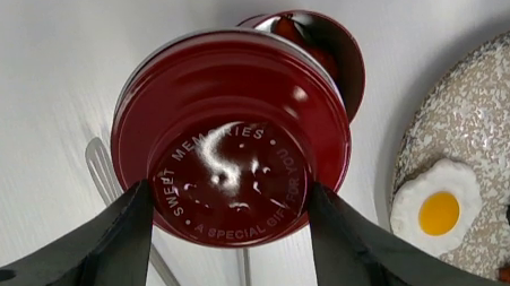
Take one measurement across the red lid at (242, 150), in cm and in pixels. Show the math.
Physical size ≈ 7.2 cm
Endpoints: (156, 55), (304, 218)
Size in pixels = √((304 - 156)² + (218 - 55)²) = 220 px
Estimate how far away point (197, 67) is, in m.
0.135
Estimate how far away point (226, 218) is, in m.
0.145
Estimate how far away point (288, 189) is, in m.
0.141
